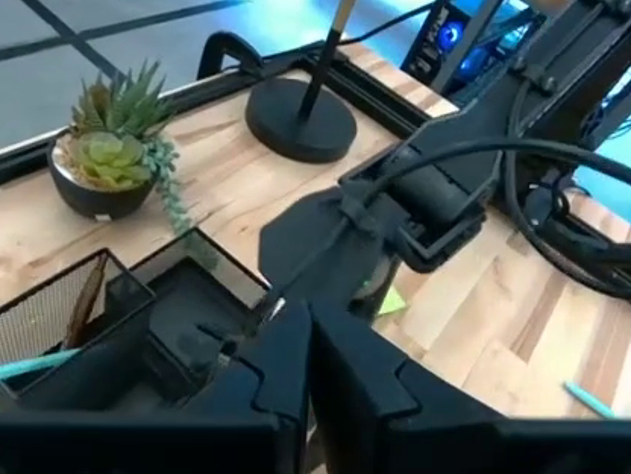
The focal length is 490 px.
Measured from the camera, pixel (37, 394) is 28.1cm away.
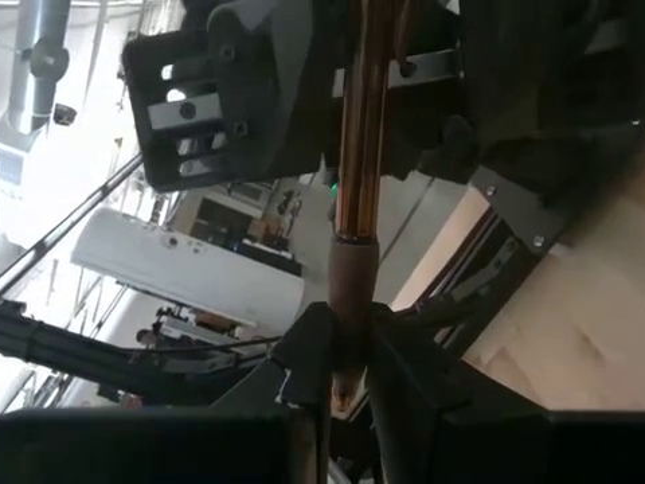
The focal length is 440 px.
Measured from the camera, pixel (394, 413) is 7.9cm away.
